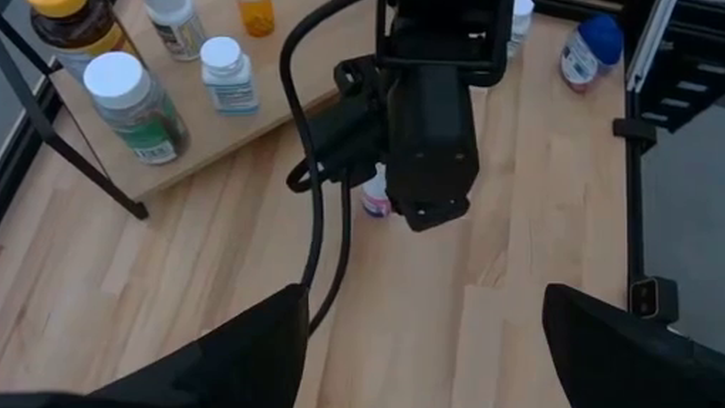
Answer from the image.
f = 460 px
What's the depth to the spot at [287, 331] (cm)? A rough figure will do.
around 9 centimetres
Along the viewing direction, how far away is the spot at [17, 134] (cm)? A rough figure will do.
around 56 centimetres
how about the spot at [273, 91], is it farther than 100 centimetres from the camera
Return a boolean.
false
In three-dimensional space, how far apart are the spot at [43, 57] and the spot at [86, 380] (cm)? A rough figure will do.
around 39 centimetres
